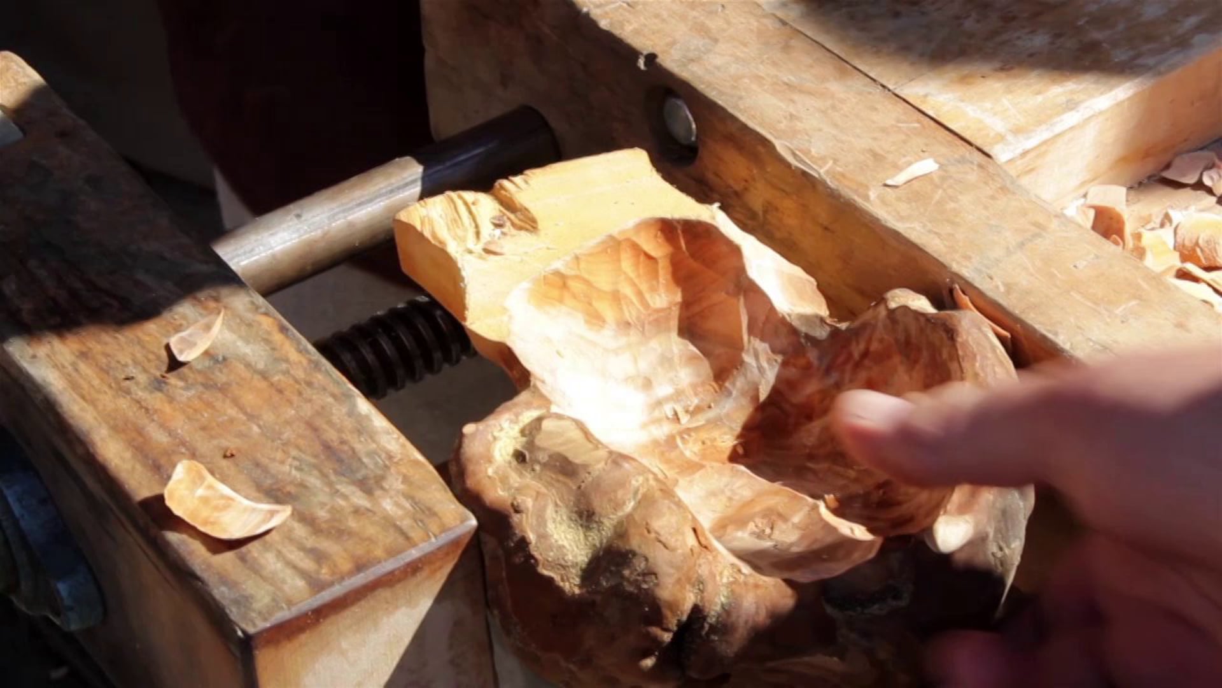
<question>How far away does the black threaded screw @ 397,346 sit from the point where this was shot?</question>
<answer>About 77.5cm</answer>
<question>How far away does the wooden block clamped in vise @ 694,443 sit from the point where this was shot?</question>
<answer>About 65.5cm</answer>
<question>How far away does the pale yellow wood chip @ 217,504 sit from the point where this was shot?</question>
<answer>About 56.1cm</answer>
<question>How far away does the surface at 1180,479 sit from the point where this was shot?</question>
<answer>About 48.4cm</answer>
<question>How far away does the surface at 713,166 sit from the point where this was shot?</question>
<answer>About 71.4cm</answer>
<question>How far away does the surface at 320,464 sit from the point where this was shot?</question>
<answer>About 58.3cm</answer>
